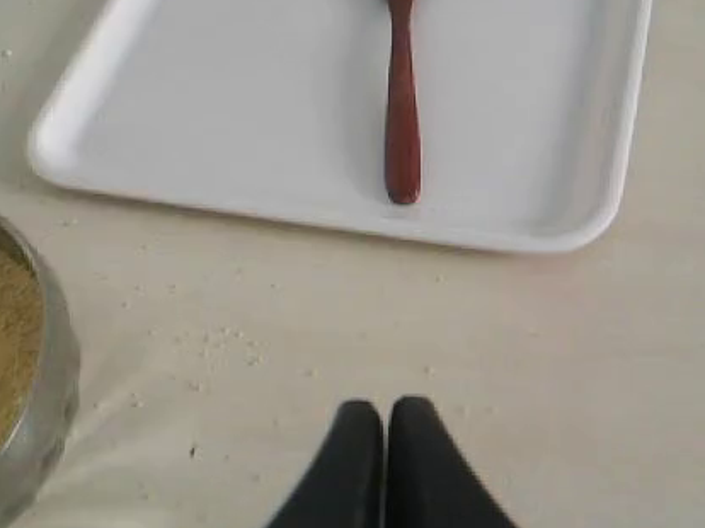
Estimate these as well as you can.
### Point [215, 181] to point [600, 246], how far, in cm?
17 cm

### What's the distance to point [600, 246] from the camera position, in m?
0.32 m

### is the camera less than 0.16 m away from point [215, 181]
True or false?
false

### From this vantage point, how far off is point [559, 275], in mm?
318 mm

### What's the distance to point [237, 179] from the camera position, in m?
0.37 m

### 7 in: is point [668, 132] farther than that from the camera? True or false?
true

